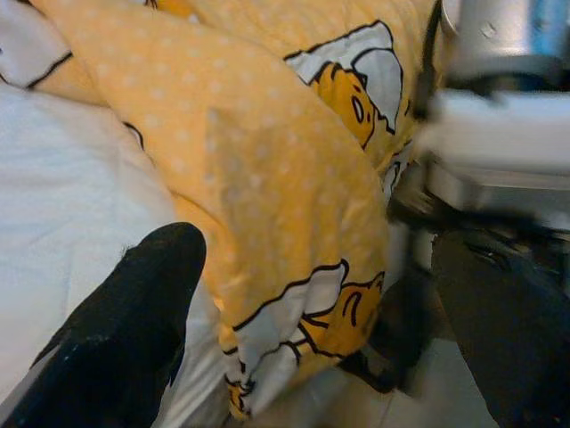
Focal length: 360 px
<question>Any idea how far the spot at [309, 193] is from the spot at [189, 62] (cm)?</question>
<answer>16.0 centimetres</answer>
<question>Give me the depth of the spot at [297, 313]. [cm]</question>
<answer>38.0 centimetres</answer>
<question>Range to the spot at [189, 62] (cm)?</question>
<answer>32.7 centimetres</answer>
<question>What distance is the spot at [40, 190] from the camera at (cm)?</question>
<answer>30.2 centimetres</answer>
